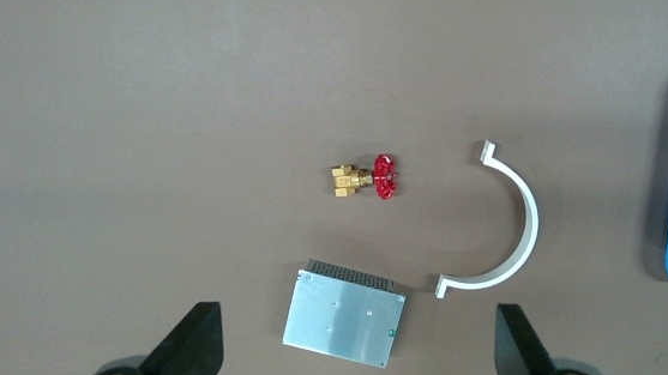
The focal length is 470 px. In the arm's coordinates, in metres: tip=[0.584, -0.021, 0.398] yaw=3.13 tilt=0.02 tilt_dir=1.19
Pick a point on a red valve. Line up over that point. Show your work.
Red valve: pixel (369, 179)
Where the gripper would land: (381, 175)
Error right in the picture: about -0.014 m
Error up in the picture: about -0.008 m
Picture right, in the arm's axes = (cos(yaw), sin(yaw)) = (cos(3.13), sin(3.13)) = (-1.000, 0.012)
Picture up, in the arm's axes = (-sin(yaw), cos(yaw)) = (-0.012, -1.000)
Move = error right * picture right + error up * picture up = -0.014 * (-1.000, 0.012) + (-0.008) * (-0.012, -1.000) = (0.014, 0.008) m
New position = tip + move = (0.584, -0.021) + (0.014, 0.008) = (0.598, -0.013) m
Length of the move = sqrt(0.014^2 + 0.008^2) = 0.016 m
Already lined up (within 0.02 m)? 0.016 < 0.02, so yes
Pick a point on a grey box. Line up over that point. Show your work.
Grey box: pixel (345, 314)
Where the gripper would land: (381, 175)
Error right in the picture: about -0.046 m
Error up in the picture: about -0.170 m
Picture right, in the arm's axes = (cos(yaw), sin(yaw)) = (cos(3.13), sin(3.13)) = (-1.000, 0.012)
Picture up, in the arm's axes = (-sin(yaw), cos(yaw)) = (-0.012, -1.000)
Move = error right * picture right + error up * picture up = -0.046 * (-1.000, 0.012) + (-0.170) * (-0.012, -1.000) = (0.048, 0.169) m
New position = tip + move = (0.584, -0.021) + (0.048, 0.169) = (0.632, 0.148) m
Length of the move = sqrt(0.048^2 + 0.169^2) = 0.176 m
Already lined up (within 0.02 m)? 0.176 >= 0.02, so no
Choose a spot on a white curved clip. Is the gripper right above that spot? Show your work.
White curved clip: pixel (531, 223)
Where the gripper would land: (381, 175)
Error right in the picture: about 0.176 m
Error up in the picture: about -0.066 m
Picture right, in the arm's axes = (cos(yaw), sin(yaw)) = (cos(3.13), sin(3.13)) = (-1.000, 0.012)
Picture up, in the arm's axes = (-sin(yaw), cos(yaw)) = (-0.012, -1.000)
Move = error right * picture right + error up * picture up = 0.176 * (-1.000, 0.012) + (-0.066) * (-0.012, -1.000) = (-0.175, 0.068) m
New position = tip + move = (0.584, -0.021) + (-0.175, 0.068) = (0.409, 0.047) m
Length of the move = sqrt((-0.175)^2 + 0.068^2) = 0.188 m
Lined up (within 0.02 m)? 0.188 >= 0.02, so no
